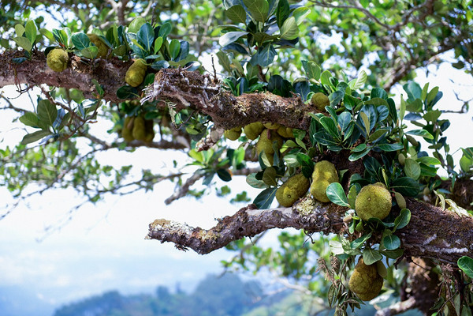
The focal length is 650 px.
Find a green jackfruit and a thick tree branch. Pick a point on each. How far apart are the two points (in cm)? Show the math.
Green jackfruit: pixel (366, 281), depth ≈ 248.1 cm
Thick tree branch: pixel (225, 102), depth ≈ 247.6 cm
Difference across the image ≈ 87.0 cm
Depth difference = 248.1 - 247.6 = 0.5 cm
Distance = √(difference across the image² + depth difference²) = √(87.0² + 0.5²) = 87.0 cm
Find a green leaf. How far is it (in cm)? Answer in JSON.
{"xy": [35, 137], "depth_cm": 278.3}
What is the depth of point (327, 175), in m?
2.551
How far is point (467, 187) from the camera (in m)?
3.073
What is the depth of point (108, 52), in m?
2.738
